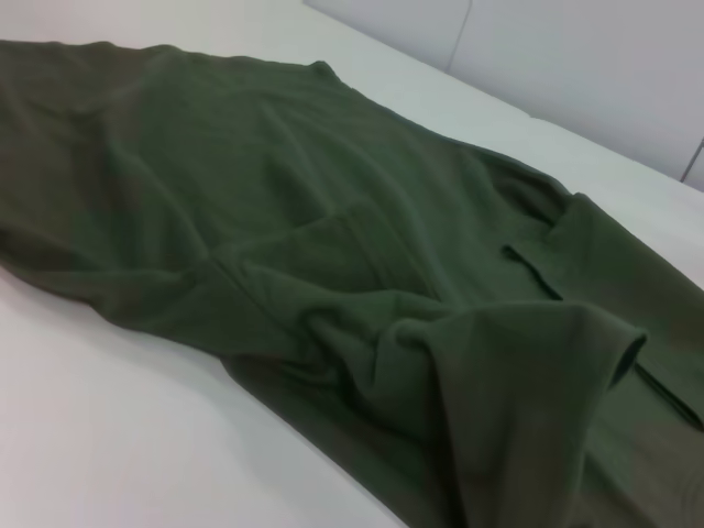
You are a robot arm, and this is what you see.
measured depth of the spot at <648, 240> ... 23.8 inches
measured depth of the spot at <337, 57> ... 35.3 inches
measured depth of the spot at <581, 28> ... 36.4 inches
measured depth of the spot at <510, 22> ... 38.9 inches
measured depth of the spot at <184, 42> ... 29.1 inches
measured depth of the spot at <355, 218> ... 13.2 inches
